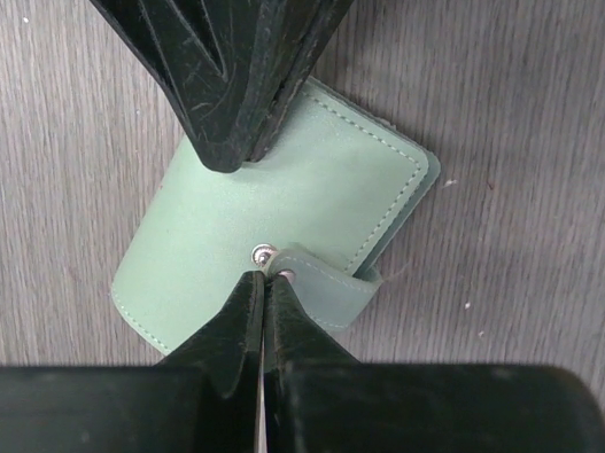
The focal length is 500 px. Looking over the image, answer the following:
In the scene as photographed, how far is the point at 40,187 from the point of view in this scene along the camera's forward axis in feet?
0.64

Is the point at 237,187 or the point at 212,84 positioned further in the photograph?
the point at 237,187

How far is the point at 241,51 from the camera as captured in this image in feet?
0.35

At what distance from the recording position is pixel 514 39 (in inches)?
5.95

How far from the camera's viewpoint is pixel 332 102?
5.57 inches

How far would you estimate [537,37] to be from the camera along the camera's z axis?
0.491 feet

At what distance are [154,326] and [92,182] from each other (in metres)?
0.06

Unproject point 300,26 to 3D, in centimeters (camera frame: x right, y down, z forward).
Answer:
(-0.1, -3.9, 9.8)

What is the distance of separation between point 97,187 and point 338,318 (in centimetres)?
10.6

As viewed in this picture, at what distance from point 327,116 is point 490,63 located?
0.06 metres

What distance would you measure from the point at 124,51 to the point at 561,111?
0.15 meters

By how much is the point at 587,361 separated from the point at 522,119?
0.09 meters

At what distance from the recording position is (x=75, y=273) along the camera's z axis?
20.3 centimetres

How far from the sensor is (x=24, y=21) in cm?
17.5

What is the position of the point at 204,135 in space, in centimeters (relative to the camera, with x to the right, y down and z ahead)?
(-2.6, -2.4, 13.2)

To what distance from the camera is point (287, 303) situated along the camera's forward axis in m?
0.11

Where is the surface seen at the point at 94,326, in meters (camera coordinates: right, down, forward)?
(-0.090, 0.043, 0.210)

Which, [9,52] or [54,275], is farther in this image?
[54,275]

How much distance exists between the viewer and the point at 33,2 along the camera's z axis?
6.80 inches

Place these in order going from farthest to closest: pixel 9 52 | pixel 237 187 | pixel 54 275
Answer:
1. pixel 54 275
2. pixel 9 52
3. pixel 237 187

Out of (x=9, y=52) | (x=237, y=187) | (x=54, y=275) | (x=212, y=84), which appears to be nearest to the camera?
(x=212, y=84)

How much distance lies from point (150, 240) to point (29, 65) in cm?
8.4

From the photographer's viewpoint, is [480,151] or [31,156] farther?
[31,156]
